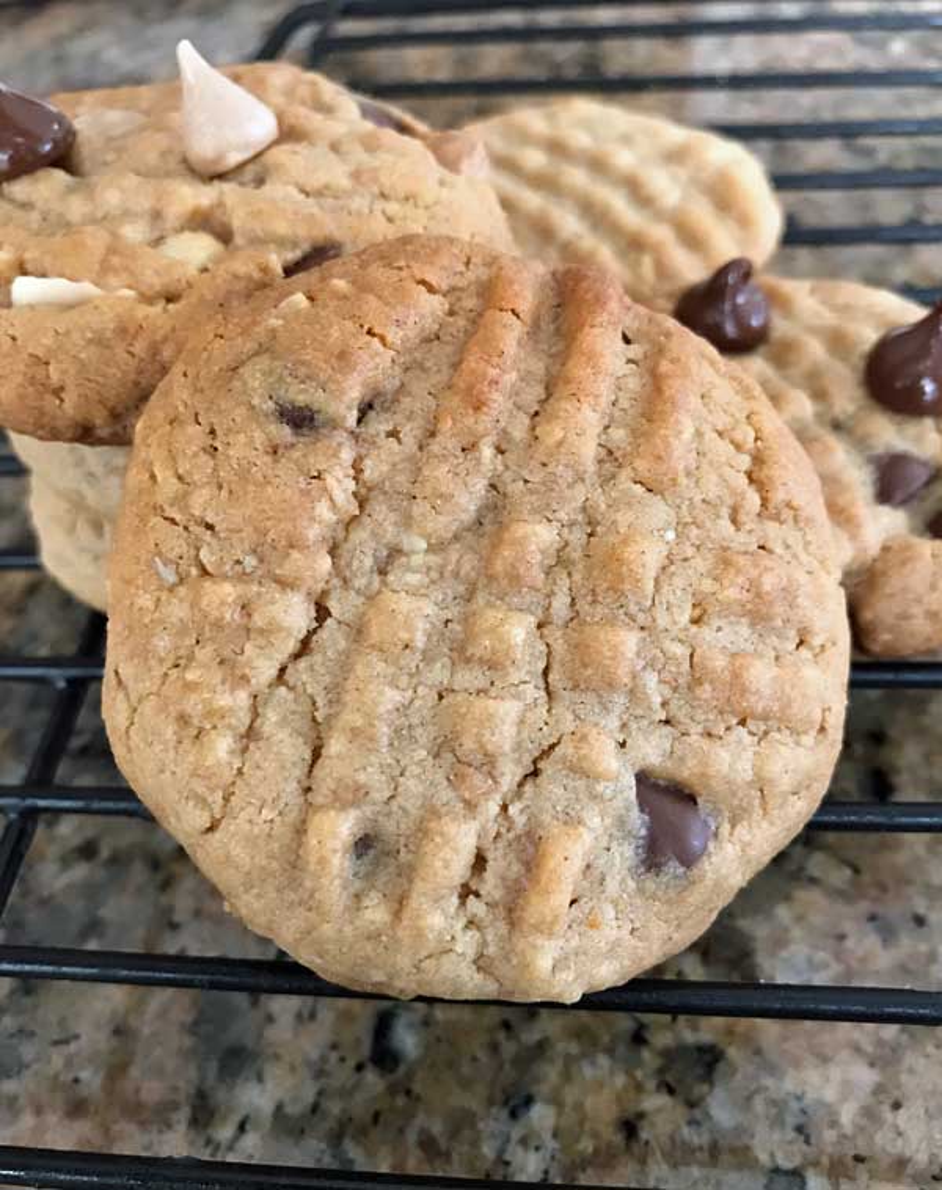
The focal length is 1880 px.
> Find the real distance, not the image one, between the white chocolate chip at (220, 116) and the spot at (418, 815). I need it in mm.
75 mm
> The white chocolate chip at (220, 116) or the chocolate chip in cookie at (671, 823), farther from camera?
the white chocolate chip
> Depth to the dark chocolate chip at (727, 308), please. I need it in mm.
199 mm
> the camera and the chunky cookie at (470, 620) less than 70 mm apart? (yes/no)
no
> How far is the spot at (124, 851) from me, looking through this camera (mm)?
196 mm
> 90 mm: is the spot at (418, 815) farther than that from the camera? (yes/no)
yes
